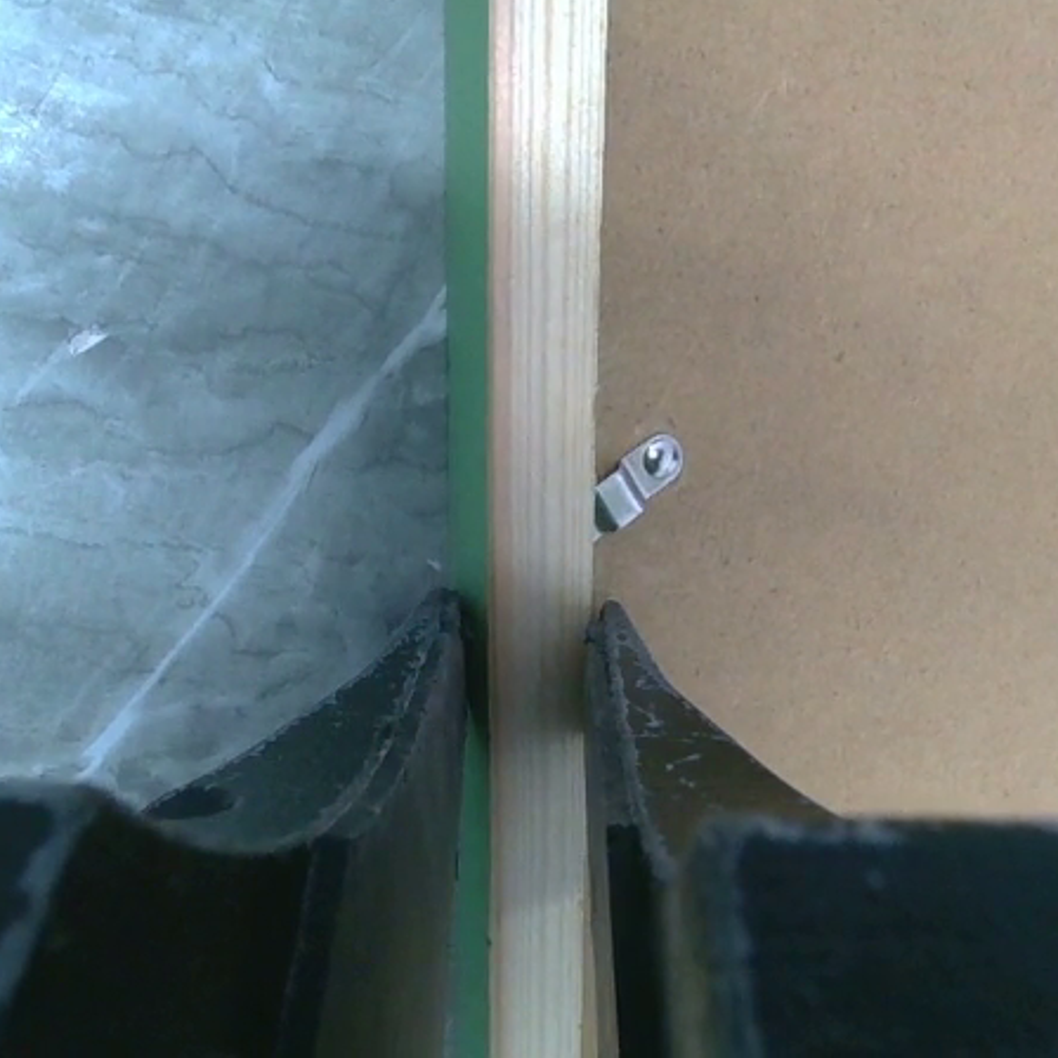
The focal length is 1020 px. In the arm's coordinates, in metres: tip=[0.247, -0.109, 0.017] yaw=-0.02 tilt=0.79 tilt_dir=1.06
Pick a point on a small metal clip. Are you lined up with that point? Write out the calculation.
Small metal clip: pixel (643, 473)
Going straight down, the gripper lands at: (534, 617)
Offset right in the picture: about 0.016 m
Offset up in the picture: about 0.020 m
Picture right, in the arm's axes = (cos(yaw), sin(yaw)) = (cos(-0.02), sin(-0.02)) = (1.000, -0.020)
Picture up, in the arm's axes = (-sin(yaw), cos(yaw)) = (0.020, 1.000)
Move = offset right * picture right + offset up * picture up = 0.016 * (1.000, -0.020) + 0.020 * (0.020, 1.000) = (0.016, 0.020) m
New position = tip + move = (0.247, -0.109) + (0.016, 0.020) = (0.263, -0.089) m
Distance to move = sqrt(0.016^2 + 0.020^2) = 0.026 m
Lined up (within 0.02 m)? 0.026 >= 0.02, so no
